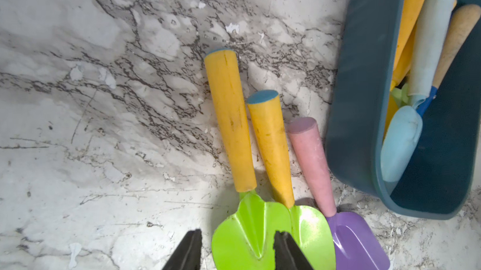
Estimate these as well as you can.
From which side should air be blown at the dark teal storage box located at 429,194 to move it toward the photo's middle, right or left?
A) left B) right
B)
Suppose a gust pushed the wooden handle located at 221,64 leftward in the camera's view. Would that bring it nearer to the shovel located at 363,262 side to side?
A) yes B) no
B)
If you stuck a marker halfway between the shovel located at 363,262 and the wooden handle located at 221,64, which side of the marker would the shovel located at 363,262 be on, left or right?
A) right B) left
A)
